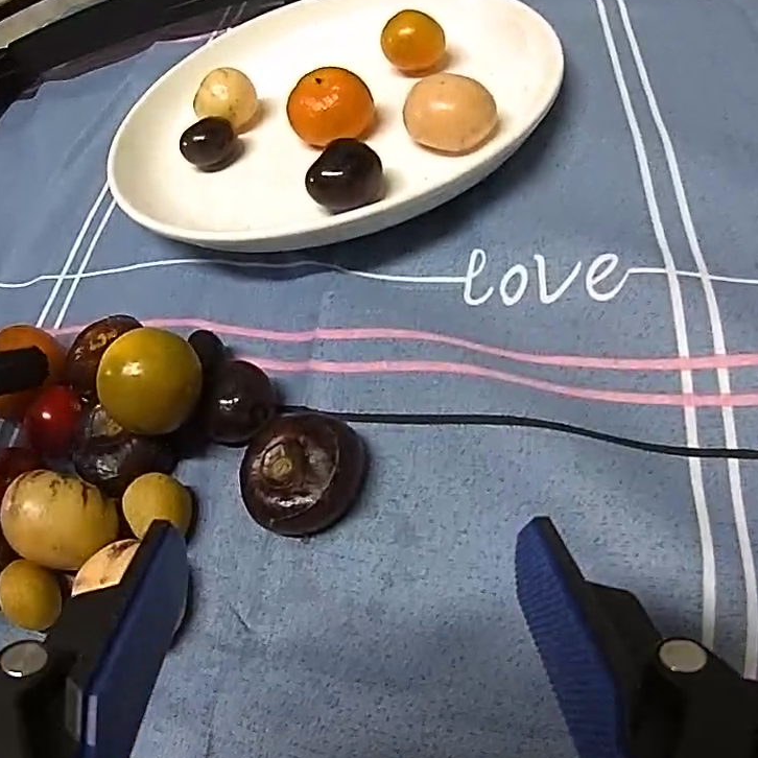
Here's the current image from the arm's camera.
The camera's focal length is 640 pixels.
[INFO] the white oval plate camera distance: 31 centimetres.
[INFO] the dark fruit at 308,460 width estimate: 4 centimetres.
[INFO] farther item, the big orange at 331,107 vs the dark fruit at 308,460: The big orange.
